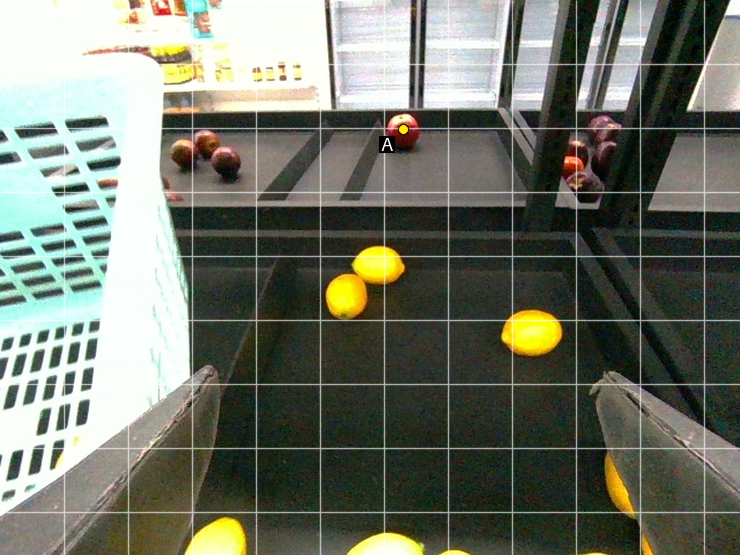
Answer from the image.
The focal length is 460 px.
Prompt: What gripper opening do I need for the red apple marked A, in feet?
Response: The red apple marked A: about 0.3 ft.

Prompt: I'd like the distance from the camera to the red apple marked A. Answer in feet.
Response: Around 4.5 ft.

